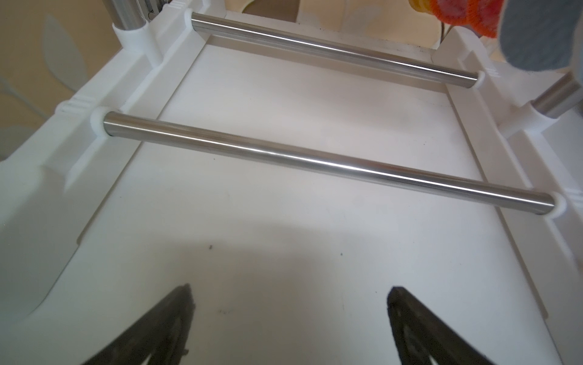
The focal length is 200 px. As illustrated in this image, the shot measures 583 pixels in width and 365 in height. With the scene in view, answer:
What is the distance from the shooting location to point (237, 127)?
0.662ft

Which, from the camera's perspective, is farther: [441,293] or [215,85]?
[215,85]

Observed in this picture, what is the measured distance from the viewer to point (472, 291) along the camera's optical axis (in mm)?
151

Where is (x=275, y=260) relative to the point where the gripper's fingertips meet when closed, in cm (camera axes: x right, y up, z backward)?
(-1.1, -0.3, -5.1)

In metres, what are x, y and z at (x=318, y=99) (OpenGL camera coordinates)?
(0.032, 0.090, -0.237)

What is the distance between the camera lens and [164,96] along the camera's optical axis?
19.9 centimetres

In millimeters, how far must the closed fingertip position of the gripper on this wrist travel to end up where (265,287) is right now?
48

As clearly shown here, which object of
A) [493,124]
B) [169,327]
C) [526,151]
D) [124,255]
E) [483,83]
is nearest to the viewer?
[169,327]

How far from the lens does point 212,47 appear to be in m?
0.265

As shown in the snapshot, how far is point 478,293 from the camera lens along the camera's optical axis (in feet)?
0.495

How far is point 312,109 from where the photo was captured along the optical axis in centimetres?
22.8

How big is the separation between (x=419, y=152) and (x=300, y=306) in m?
0.187

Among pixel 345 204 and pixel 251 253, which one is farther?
pixel 345 204

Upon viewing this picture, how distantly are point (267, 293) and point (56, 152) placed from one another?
5.92 inches

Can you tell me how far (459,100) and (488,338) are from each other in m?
0.240

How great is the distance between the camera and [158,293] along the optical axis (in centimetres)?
12.9

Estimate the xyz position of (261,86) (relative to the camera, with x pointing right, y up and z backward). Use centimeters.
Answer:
(-3.5, 10.5, -23.9)

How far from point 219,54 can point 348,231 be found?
0.254 meters

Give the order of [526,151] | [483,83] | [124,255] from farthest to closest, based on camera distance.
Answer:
[483,83], [526,151], [124,255]

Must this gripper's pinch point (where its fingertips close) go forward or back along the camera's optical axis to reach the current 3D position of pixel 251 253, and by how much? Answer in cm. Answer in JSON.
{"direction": "forward", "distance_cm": 5.1}

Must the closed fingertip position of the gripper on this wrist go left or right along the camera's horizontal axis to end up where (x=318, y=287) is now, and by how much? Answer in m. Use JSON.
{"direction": "right", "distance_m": 0.019}

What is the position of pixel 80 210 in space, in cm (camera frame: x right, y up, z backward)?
(-14.0, -1.8, -13.5)

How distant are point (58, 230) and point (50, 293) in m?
0.035

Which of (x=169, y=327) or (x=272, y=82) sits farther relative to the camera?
(x=272, y=82)

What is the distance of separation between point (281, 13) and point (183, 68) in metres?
0.230

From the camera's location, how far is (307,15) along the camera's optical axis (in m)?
0.353

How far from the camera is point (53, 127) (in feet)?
0.412
